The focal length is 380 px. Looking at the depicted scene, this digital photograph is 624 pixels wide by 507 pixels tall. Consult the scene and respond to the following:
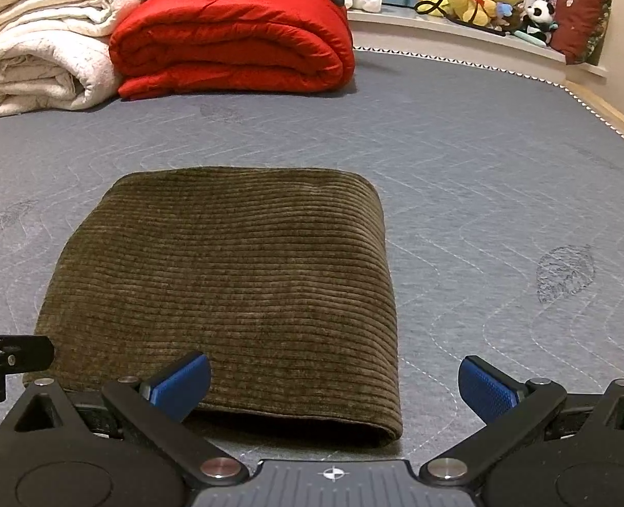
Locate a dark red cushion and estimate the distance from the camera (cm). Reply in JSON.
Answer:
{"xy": [587, 20], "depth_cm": 91.8}

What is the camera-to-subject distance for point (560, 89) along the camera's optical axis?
110.9cm

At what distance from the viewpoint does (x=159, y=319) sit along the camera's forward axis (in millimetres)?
266

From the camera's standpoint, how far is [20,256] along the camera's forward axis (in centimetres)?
39.7

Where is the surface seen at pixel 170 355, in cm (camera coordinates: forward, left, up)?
(23.9, 9.6, -6.7)

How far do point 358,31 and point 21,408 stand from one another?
54.99 inches

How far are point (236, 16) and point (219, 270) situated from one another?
2.078 ft

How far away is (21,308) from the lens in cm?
33.2

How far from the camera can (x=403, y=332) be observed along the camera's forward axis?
328mm

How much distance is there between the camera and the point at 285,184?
351 millimetres

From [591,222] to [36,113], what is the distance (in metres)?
1.345

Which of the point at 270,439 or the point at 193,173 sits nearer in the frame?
the point at 270,439

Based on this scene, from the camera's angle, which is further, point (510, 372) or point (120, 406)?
point (510, 372)

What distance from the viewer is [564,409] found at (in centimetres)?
7.1

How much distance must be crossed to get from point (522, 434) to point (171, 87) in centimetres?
95.7

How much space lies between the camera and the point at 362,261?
0.979 feet

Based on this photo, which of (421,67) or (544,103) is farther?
(421,67)

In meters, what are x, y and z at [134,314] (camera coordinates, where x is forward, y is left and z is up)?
(0.267, 0.136, -0.045)
